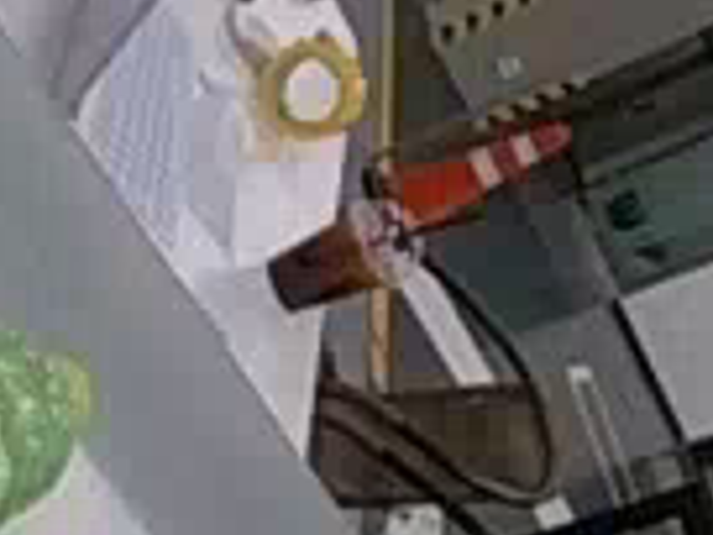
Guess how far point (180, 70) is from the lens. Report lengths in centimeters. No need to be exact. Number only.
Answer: 114
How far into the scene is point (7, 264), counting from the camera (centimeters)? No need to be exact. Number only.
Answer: 43
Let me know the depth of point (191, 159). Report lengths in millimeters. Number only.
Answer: 1066
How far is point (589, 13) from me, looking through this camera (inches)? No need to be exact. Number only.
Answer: 318
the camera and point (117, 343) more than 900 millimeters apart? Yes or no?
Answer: no
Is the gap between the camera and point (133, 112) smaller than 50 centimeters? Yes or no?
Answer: no
